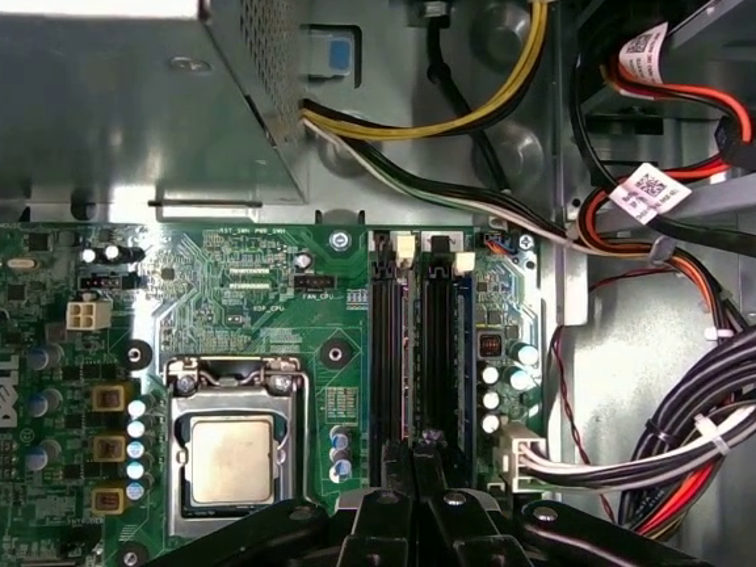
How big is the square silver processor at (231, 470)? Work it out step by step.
True span: about 3.2 cm
Edges: (230, 417), (232, 505)
Apparent span = sqrt((232 - 230)^2 + (505 - 417)^2) = 88 px
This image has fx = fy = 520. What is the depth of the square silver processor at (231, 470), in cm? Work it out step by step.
Depth = focal length * true span / apparent span = 520 * 3.2 / 88 = 18.9 cm
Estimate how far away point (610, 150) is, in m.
0.215
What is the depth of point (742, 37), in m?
0.143
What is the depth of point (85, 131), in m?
0.106
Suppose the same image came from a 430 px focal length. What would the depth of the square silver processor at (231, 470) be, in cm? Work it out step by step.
Depth = focal length * true span / apparent span = 430 * 3.2 / 88 = 15.6 cm
